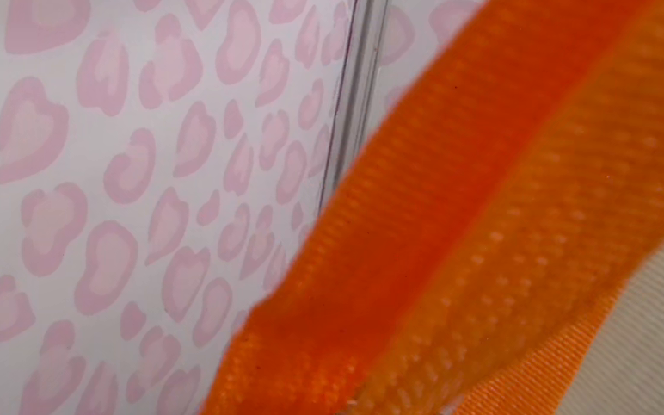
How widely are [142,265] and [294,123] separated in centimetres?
25.3

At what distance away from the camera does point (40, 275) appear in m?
0.37

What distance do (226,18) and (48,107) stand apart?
19.7 cm

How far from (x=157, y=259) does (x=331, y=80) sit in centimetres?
31.9

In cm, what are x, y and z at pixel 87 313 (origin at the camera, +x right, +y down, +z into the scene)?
(-18.8, 7.9, 42.5)

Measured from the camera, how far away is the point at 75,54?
34.4 centimetres

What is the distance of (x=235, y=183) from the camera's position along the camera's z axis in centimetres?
57.7

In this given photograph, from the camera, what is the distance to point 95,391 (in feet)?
1.52

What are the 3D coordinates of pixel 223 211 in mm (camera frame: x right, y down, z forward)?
(-109, 4, 570)

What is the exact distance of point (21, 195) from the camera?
335 mm

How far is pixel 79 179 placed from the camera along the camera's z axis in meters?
0.38

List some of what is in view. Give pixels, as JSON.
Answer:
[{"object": "strap", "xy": [512, 169]}]

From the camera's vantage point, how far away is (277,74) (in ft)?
1.93

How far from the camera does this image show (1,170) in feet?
1.03
